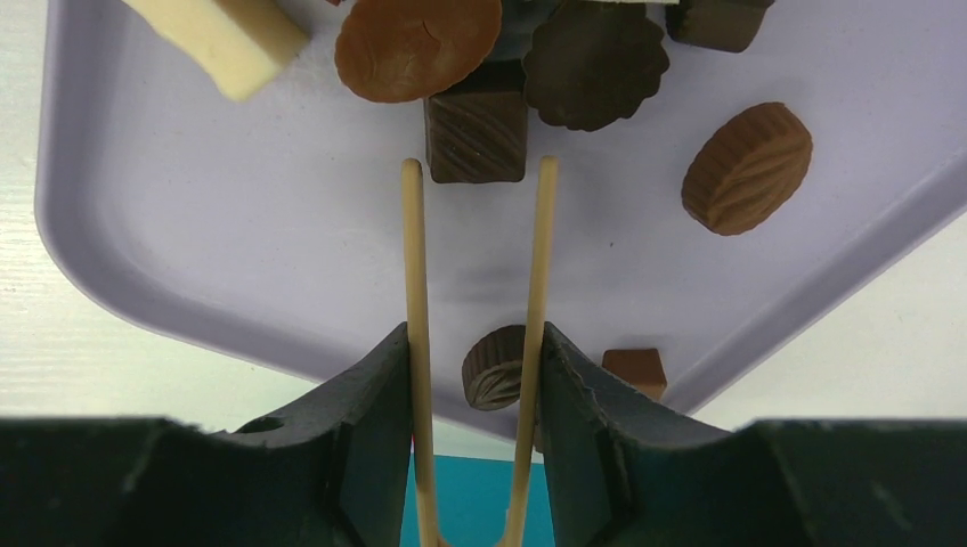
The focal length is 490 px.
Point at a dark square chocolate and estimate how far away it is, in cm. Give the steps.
Pixel: (474, 114)
Endpoints: (426, 125), (526, 121)
Apparent size = sqrt((526 - 426)**2 + (125 - 121)**2) = 100 px
Real size ~ 2.3 cm
Depth = focal length * real size / apparent size = 490 * 2.3 / 100 = 11.3 cm
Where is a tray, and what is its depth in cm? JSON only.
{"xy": [219, 221], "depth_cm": 14.2}
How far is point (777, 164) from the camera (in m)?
0.124
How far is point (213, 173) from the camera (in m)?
0.132
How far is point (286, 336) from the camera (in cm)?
17.0
